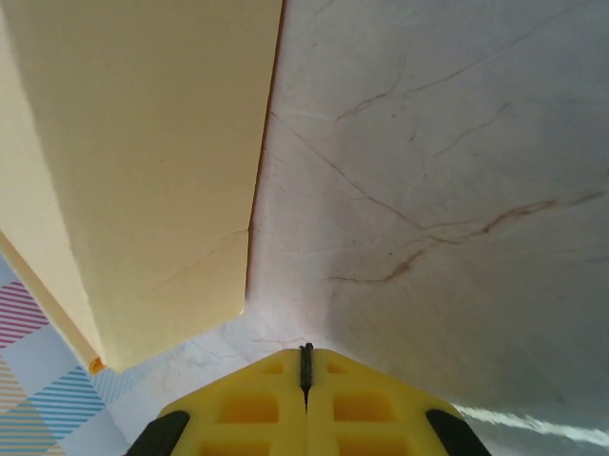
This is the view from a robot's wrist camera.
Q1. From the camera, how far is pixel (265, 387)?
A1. 0.071 m.

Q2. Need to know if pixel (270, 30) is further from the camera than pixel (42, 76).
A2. Yes.

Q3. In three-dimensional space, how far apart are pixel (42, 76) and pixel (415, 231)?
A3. 0.060 m.

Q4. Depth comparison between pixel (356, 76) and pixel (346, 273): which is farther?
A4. Pixel (346, 273).

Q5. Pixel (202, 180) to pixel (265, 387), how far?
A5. 0.042 m.

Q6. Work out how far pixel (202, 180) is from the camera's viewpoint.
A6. 0.075 m.

